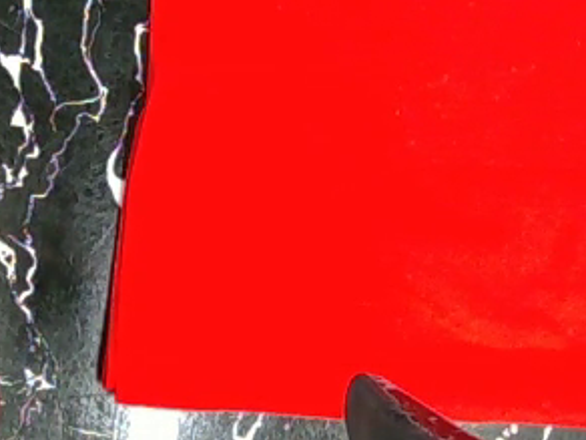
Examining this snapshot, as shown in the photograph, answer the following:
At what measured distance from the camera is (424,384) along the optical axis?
34.9 centimetres

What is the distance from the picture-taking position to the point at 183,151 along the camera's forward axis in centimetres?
31.3

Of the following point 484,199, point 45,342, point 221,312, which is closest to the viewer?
point 45,342

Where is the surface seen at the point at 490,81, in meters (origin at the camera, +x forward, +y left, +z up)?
(0.358, -0.083, 0.059)

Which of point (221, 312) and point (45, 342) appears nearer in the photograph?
point (45, 342)

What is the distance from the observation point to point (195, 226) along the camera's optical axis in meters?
0.314

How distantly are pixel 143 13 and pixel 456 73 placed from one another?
0.136m

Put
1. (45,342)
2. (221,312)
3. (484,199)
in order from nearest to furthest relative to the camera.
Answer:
(45,342) < (221,312) < (484,199)

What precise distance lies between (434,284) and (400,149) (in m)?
0.060

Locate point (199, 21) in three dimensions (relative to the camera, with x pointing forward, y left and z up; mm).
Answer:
(315, 38, 78)

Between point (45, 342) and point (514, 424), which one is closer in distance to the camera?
point (45, 342)

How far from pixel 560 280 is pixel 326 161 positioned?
4.91 inches

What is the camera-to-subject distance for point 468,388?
1.169ft

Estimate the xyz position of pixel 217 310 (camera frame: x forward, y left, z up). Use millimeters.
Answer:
(316, 31, -37)

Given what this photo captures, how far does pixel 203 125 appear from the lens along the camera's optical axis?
315 mm

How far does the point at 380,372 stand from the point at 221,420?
2.84 inches

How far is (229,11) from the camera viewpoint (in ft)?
1.048

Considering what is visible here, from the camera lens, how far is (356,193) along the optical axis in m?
0.337

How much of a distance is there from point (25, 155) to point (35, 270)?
0.044 meters

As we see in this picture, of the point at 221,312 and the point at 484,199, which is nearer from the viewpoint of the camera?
the point at 221,312

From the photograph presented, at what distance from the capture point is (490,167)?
359mm

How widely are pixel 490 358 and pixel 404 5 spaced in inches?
6.21

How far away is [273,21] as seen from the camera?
0.325 meters
